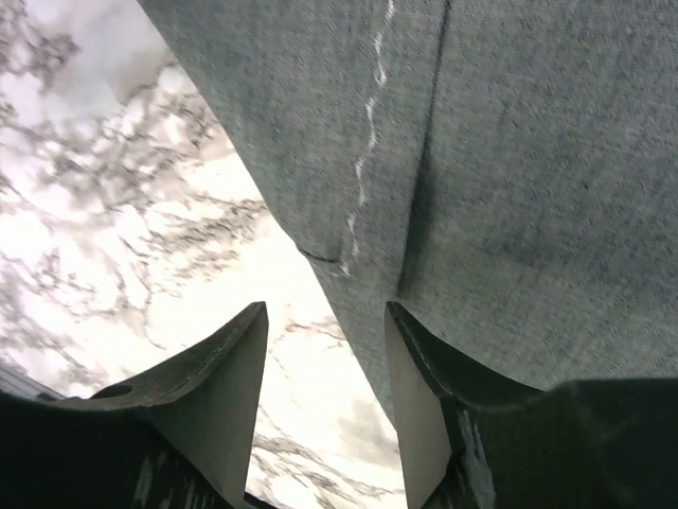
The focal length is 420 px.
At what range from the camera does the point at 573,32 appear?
0.126 metres

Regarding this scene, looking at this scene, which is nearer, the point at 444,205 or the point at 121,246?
the point at 444,205

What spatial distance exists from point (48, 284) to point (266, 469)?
30.4cm

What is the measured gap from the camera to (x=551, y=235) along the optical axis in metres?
0.153

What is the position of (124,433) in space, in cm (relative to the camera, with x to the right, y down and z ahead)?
(-2.8, 2.2, 5.2)

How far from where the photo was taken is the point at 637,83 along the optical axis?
0.123 m

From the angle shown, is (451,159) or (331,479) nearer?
(451,159)

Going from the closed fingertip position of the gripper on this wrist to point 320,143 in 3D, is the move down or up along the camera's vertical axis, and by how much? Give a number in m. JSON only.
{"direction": "up", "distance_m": 0.067}

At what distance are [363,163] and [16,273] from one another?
0.493 metres

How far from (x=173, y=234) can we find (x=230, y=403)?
21.0 centimetres

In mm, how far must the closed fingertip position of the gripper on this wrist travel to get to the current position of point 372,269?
47

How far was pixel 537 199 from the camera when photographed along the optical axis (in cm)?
15.1

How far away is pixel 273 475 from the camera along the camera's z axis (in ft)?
1.120

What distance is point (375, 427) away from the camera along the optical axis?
250mm

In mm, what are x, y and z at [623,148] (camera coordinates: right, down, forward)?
(90, -34, 131)

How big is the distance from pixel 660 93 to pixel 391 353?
0.363ft

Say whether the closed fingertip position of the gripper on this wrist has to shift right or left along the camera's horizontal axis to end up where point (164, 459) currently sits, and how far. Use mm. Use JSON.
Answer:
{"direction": "left", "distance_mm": 21}

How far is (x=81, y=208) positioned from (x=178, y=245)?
4.65 inches

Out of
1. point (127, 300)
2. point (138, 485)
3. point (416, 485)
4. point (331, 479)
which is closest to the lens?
point (138, 485)

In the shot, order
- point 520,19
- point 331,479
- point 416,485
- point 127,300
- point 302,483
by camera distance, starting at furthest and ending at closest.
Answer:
point 127,300, point 302,483, point 331,479, point 520,19, point 416,485

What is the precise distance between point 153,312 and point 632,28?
1.128 ft

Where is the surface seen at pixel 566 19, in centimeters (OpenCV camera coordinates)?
(6.9, -7.3, 12.6)

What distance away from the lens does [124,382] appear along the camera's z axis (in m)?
0.082

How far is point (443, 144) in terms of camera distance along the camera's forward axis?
16.1cm

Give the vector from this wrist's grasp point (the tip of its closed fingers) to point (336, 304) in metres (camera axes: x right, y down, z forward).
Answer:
(0.003, 0.005, 0.066)

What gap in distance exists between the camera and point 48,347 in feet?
1.709

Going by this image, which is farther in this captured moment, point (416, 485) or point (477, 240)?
point (477, 240)
